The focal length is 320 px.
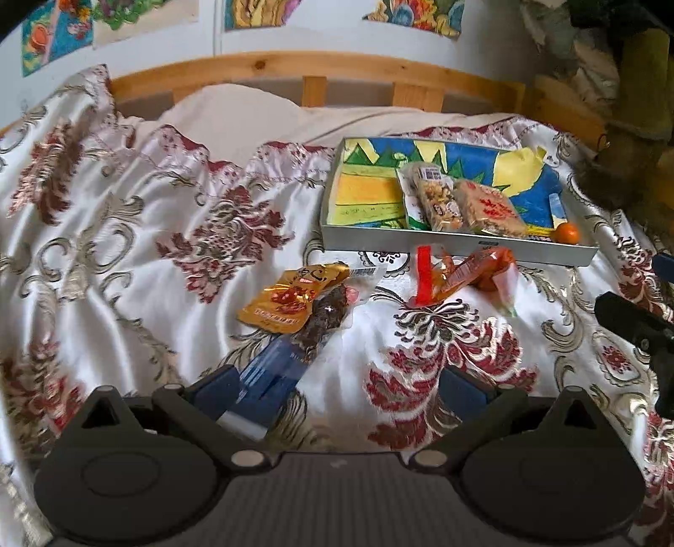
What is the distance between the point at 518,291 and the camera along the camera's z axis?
0.950 feet

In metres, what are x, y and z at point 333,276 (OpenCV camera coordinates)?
(-0.006, -0.014, 0.285)

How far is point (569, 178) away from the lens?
1.287 ft

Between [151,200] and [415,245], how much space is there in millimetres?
309

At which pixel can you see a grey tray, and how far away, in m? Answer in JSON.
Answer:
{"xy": [455, 244], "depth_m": 0.321}

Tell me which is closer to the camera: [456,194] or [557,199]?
[456,194]

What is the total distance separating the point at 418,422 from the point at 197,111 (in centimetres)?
55.8

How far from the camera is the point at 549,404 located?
7.7 cm

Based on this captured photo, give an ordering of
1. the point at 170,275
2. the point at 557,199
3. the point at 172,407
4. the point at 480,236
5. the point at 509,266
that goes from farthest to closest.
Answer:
the point at 557,199, the point at 480,236, the point at 170,275, the point at 509,266, the point at 172,407

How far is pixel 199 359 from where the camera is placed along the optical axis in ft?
0.73

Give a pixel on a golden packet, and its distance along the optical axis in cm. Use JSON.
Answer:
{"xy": [294, 297], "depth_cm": 27.1}

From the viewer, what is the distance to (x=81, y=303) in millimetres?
193

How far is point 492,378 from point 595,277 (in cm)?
25.7

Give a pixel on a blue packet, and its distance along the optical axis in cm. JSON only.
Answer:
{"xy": [269, 375], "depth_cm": 20.5}

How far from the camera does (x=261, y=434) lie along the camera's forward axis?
16.9cm

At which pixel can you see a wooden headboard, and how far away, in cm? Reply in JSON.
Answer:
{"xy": [294, 72], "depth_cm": 49.4}

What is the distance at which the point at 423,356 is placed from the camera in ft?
0.78

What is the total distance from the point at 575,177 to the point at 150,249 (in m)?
0.62

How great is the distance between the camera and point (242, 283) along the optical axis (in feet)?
0.93

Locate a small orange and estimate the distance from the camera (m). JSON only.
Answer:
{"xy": [567, 232], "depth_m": 0.311}

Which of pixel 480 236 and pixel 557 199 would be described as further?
pixel 557 199

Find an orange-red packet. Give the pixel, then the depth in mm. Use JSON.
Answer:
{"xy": [468, 276], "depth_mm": 270}

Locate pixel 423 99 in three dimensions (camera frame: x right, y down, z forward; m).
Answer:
(0.184, -0.422, 0.571)
